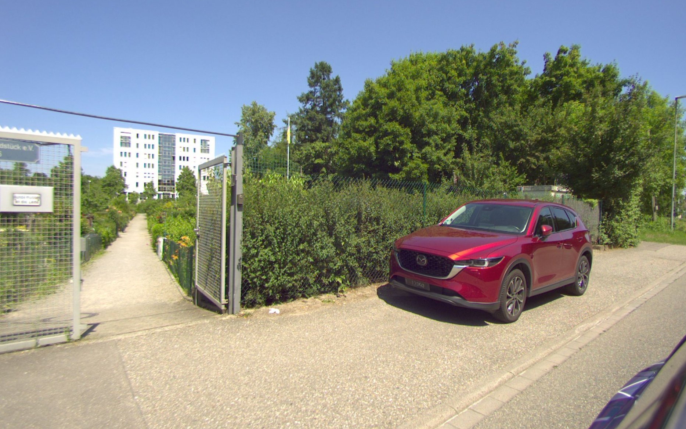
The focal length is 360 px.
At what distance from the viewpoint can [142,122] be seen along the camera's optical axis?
13.2 feet

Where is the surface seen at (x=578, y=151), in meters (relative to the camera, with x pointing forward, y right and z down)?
(15.89, 10.13, -2.62)

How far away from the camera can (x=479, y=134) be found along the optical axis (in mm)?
27581

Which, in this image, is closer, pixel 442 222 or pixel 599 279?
pixel 442 222

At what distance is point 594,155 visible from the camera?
1449 centimetres

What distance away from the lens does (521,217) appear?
7.47 meters

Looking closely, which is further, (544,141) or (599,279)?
(544,141)

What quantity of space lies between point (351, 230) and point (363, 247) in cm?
52

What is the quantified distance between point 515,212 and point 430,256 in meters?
3.81

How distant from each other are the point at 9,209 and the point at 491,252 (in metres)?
36.5

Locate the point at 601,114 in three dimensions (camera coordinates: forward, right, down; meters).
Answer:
(14.19, 9.94, -3.70)

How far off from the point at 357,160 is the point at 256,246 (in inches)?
865

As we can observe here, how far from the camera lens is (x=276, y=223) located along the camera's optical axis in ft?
16.6

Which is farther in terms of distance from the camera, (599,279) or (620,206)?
(620,206)

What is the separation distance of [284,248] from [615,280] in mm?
7554

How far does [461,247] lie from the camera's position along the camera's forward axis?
4841 millimetres

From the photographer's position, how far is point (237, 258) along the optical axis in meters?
4.76

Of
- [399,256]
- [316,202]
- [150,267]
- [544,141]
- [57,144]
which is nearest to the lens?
[57,144]

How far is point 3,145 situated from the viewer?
3.39 m

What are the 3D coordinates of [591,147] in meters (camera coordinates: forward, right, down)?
(14.67, 9.85, -2.58)

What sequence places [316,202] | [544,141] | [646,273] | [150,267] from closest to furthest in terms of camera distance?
[316,202]
[646,273]
[150,267]
[544,141]

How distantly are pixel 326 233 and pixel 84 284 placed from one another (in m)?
8.19

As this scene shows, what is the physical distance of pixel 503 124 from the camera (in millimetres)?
24098
